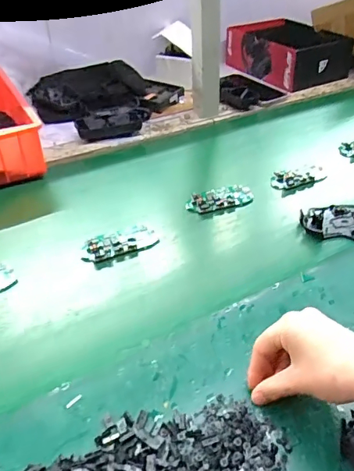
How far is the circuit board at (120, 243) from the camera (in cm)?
58.9
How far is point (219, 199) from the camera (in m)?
0.664
